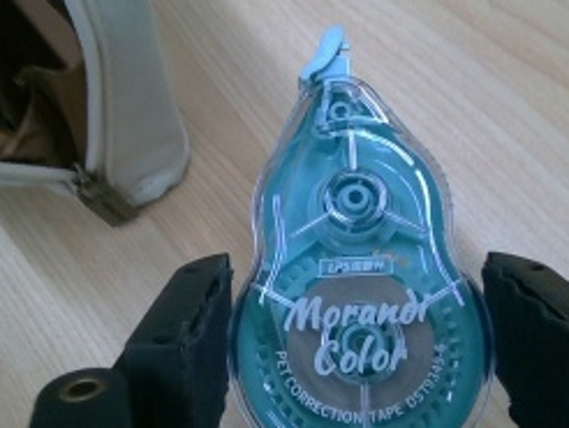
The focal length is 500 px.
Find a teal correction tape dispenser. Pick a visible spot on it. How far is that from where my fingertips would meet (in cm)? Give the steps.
Where the fingertips would meet: pixel (353, 281), depth: about 11.2 cm
Teal correction tape dispenser: pixel (359, 352), depth: about 8.2 cm
Ahead = object depth - fingertip depth = 8.2 - 11.2 = -3.0 cm
Right of the fingertips: about -0.1 cm
Down from the fingertips: about 1.0 cm
Distance = sqrt(ahead^2 + right^2 + down^2) = sqrt((-3.0)^2 + (-0.1)^2 + 1.0^2) = 3.2 cm
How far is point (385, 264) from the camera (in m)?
0.09
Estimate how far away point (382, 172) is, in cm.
8.9
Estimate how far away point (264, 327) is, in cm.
8.5
